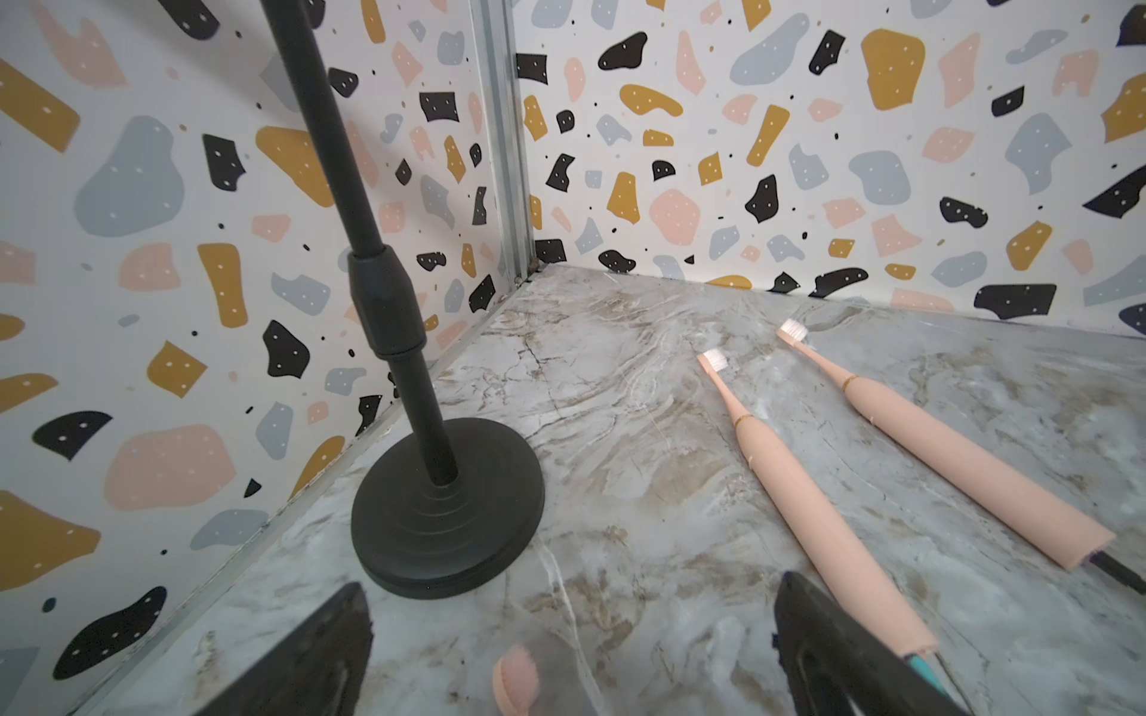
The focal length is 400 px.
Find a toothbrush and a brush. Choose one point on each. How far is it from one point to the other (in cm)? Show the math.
Toothbrush: at (865, 592), depth ≈ 17.9 cm
Brush: at (515, 669), depth ≈ 18.0 cm
Gap in the image plane ≈ 16.0 cm
Depth gap = 18.0 - 17.9 = 0.1 cm
Straight-line distance = √(gap in the image plane² + depth gap²) = √(16.0² + 0.1²) = 16.0 cm
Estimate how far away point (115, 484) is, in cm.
22.1
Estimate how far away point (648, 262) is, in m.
0.51
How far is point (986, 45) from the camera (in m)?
0.32
